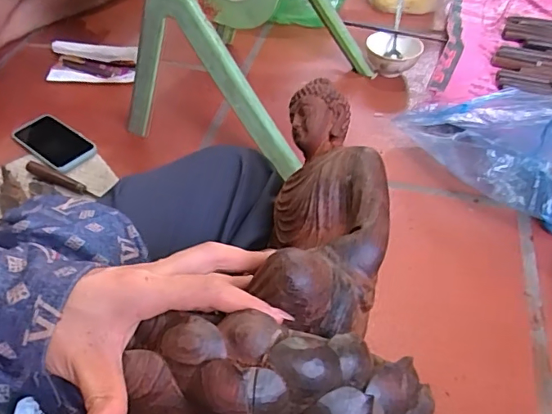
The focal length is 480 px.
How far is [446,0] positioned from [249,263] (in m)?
1.048

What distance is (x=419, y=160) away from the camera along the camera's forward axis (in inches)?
30.92

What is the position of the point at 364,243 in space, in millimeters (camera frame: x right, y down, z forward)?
(62, 26, 341)

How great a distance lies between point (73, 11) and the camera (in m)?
1.071

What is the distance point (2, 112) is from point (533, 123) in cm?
90.3

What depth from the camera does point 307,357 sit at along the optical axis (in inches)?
9.35

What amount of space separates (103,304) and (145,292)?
22mm

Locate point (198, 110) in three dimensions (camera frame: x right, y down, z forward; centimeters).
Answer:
(-14.0, -17.3, 85.7)

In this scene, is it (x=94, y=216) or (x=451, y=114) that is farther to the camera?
(x=451, y=114)

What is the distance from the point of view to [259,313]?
25.2 centimetres

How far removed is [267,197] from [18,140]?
55.6 cm

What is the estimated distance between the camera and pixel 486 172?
685 millimetres

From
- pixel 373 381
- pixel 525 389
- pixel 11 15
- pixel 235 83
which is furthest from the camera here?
pixel 11 15

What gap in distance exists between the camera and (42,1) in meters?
1.034

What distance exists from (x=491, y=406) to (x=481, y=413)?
0.015 metres

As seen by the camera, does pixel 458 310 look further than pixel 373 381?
Yes

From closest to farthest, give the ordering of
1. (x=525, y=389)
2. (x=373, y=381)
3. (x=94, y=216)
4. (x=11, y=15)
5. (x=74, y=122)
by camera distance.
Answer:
1. (x=373, y=381)
2. (x=94, y=216)
3. (x=525, y=389)
4. (x=74, y=122)
5. (x=11, y=15)

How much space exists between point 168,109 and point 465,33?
2.005 ft

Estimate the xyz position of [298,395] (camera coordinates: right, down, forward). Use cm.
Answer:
(1.1, 9.2, 23.4)

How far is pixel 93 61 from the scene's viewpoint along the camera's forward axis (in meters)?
0.975

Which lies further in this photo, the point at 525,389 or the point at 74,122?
the point at 74,122

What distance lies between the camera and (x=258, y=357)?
24.1cm

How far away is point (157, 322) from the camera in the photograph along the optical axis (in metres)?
0.258
